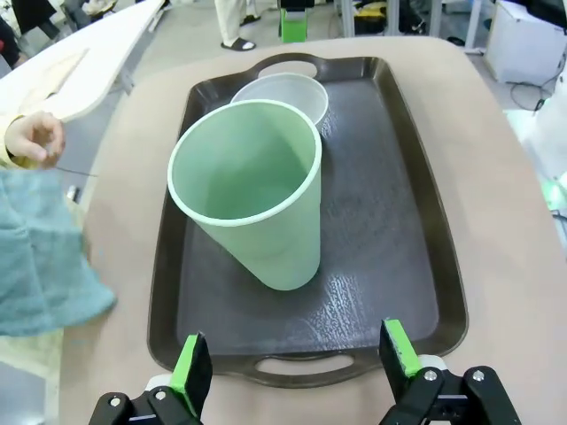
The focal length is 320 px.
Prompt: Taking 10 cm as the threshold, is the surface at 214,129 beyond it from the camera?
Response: Yep.

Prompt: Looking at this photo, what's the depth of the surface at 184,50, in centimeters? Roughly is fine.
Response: I'd estimate 218 cm.

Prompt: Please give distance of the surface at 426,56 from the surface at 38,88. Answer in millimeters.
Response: Roughly 1011 mm.

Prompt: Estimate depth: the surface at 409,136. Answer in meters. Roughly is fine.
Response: The surface at 409,136 sits about 0.34 m away.

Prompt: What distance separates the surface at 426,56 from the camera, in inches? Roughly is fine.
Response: Its depth is about 17 in.

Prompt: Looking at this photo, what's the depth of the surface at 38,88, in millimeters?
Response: 707 mm, roughly.

